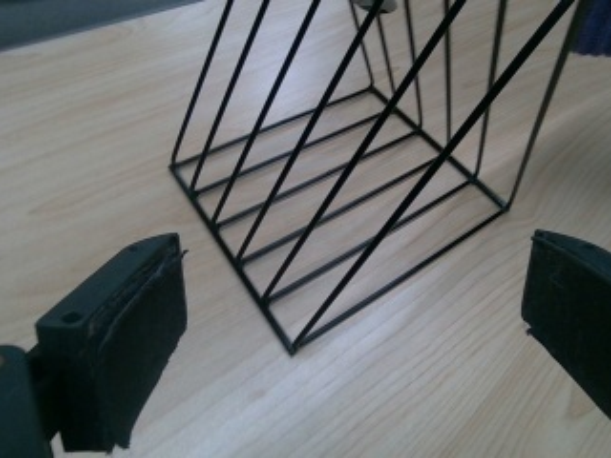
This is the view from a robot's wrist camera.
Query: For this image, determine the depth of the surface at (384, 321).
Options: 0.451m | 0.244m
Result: 0.244m
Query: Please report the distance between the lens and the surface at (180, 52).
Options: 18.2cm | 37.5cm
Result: 37.5cm
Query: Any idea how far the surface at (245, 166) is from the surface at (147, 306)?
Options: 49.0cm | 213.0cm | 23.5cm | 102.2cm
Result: 23.5cm
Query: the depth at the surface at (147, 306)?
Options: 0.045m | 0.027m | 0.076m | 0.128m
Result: 0.076m
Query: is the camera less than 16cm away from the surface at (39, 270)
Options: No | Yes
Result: No
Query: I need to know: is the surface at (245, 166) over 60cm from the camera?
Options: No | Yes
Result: No
